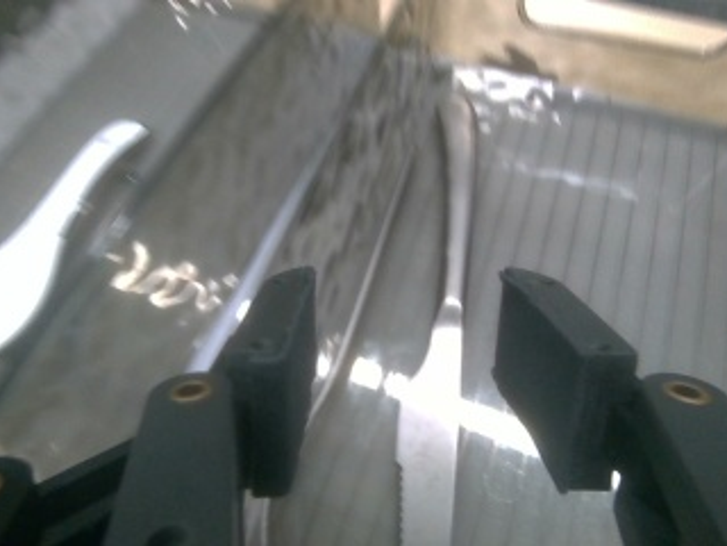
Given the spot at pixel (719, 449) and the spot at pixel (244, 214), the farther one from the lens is the spot at pixel (244, 214).
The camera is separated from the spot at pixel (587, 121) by 0.228 m.
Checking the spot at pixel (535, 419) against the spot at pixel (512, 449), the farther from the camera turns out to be the spot at pixel (512, 449).
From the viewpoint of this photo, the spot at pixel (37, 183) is 0.234 m away.
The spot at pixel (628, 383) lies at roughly 0.071 m from the camera.
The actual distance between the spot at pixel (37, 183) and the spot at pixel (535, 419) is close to 0.247 m.
